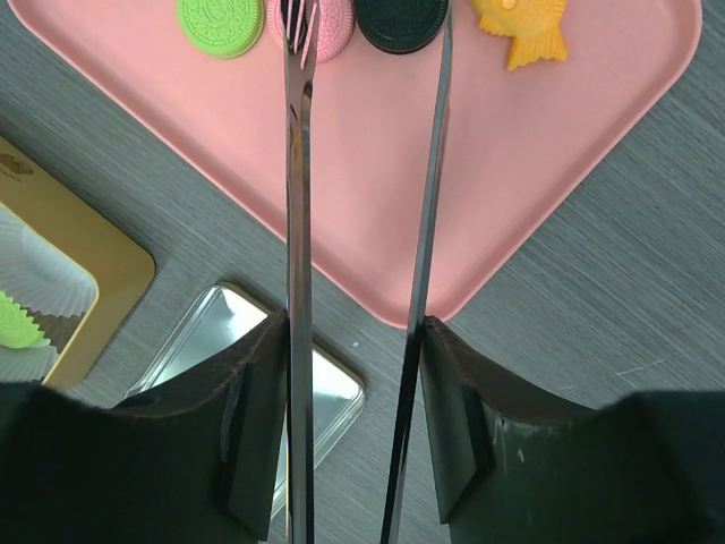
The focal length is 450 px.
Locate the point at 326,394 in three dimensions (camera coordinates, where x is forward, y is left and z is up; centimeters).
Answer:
(27.2, 2.3, -7.6)

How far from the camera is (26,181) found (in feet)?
0.786

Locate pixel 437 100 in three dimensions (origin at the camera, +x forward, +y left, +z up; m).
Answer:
(0.230, -0.038, 0.089)

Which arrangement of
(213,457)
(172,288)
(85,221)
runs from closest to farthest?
(213,457) < (85,221) < (172,288)

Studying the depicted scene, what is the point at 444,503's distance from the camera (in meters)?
0.105

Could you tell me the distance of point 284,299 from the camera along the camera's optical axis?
0.266m

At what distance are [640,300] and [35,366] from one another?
0.360 m

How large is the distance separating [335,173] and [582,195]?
0.134 meters

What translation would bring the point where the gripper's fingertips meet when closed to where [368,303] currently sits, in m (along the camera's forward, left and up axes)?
(0.101, -0.005, 0.000)

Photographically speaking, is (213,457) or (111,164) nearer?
(213,457)

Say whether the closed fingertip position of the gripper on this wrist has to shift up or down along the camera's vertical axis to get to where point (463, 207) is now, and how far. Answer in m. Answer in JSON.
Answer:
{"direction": "up", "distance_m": 0.053}

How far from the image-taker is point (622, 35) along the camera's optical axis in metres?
0.217

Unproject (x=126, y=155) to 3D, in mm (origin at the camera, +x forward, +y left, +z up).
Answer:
(256, 139, 67)

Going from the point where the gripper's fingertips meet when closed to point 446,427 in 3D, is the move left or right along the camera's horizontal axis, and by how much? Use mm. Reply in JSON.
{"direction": "right", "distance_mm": 22}

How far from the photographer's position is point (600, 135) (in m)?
0.227

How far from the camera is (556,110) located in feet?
0.746

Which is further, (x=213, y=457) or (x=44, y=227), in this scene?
(x=44, y=227)

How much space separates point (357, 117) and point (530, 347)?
0.164 metres

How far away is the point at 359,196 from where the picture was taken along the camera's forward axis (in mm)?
247

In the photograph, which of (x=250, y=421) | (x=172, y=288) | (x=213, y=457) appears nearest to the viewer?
(x=213, y=457)

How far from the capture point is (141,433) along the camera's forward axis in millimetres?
48

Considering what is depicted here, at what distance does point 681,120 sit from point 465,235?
0.123 m

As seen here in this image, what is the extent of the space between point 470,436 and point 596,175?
0.670 feet

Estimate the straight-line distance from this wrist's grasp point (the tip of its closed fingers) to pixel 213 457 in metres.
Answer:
0.083

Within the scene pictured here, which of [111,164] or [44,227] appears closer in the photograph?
[44,227]

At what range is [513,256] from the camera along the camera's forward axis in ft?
0.814

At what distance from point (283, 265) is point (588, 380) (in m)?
0.192
